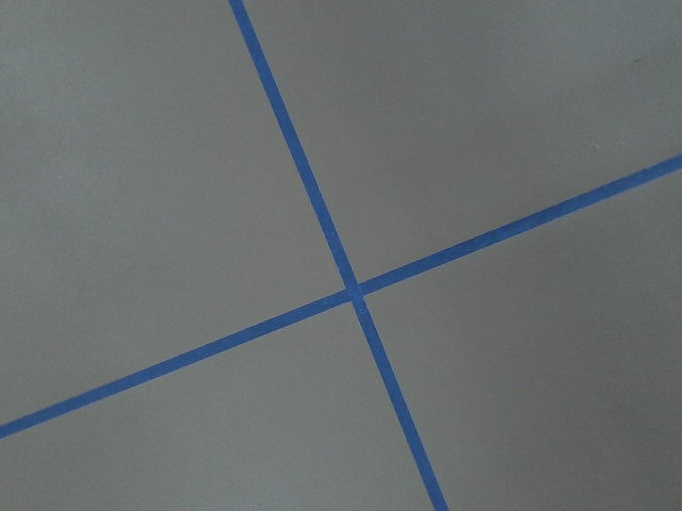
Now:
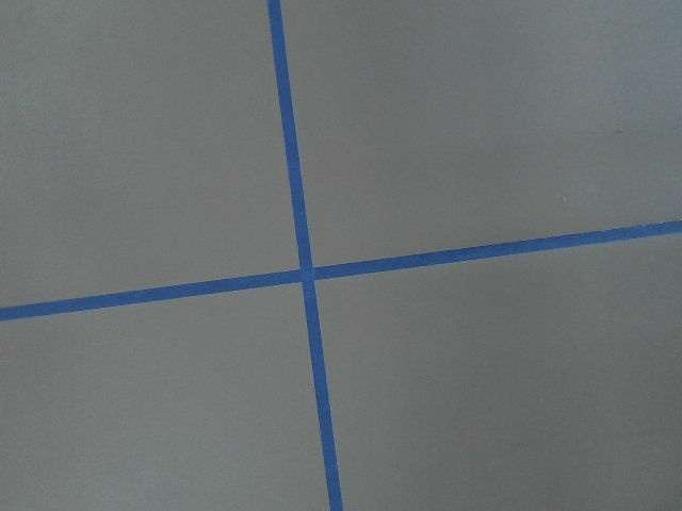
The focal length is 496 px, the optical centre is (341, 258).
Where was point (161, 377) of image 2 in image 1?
[242, 424]
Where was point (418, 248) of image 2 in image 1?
[458, 237]
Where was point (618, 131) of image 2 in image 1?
[638, 59]
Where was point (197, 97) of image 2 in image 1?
[205, 150]
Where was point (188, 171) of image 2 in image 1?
[215, 223]
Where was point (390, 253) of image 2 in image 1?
[431, 250]
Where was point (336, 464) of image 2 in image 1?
[432, 471]
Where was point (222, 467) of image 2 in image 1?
[322, 498]
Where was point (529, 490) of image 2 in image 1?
[638, 454]
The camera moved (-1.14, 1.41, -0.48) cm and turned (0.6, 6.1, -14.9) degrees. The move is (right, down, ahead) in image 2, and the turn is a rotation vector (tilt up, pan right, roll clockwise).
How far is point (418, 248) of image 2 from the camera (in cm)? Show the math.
In image 1: (458, 237)
Lens distortion: small
Corrected for the turn = (458, 237) rotated by (-0.6, -6.1, 14.9) degrees = (405, 266)
Parallax in y = 266 − 248 = 18 px
Pixels from centre = 266 − 258 = 8 px
Depth = (focal length × move down − pixels from centre × move ahead) / parallax = (496 × 1.41 − 8 × (-0.48)) / 18 = (699.36 − (-3.84)) / 18 = 703.2 / 18 = 39.1 cm
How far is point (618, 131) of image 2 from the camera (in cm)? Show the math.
In image 1: (638, 59)
Lens distortion: small
Corrected for the turn = (638, 59) rotated by (-0.6, -6.1, 14.9) degrees = (607, 148)
Parallax in y = 148 − 131 = 17 px
Pixels from centre = 148 − 258 = -110 px
Depth = (focal length × move down − pixels from centre × move ahead) / parallax = (496 × 1.41 − (-110) × (-0.48)) / 17 = (699.36 − 52.8) / 17 = 646.56 / 17 = 38.0 cm
